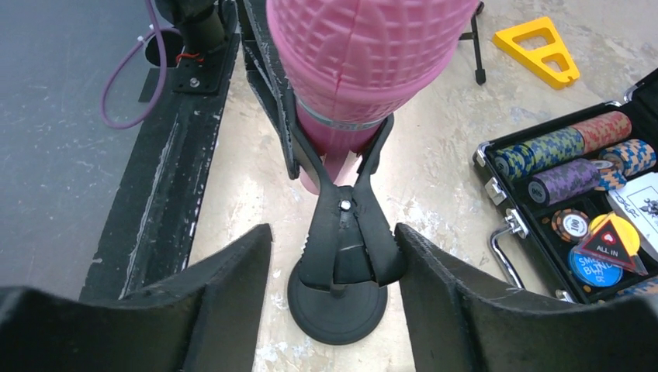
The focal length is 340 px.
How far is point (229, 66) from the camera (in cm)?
52.0
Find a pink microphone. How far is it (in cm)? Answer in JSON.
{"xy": [350, 77], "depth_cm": 9.2}
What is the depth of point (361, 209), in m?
0.14
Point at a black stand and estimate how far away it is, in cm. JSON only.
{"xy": [337, 315], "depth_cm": 35.5}
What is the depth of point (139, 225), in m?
0.41
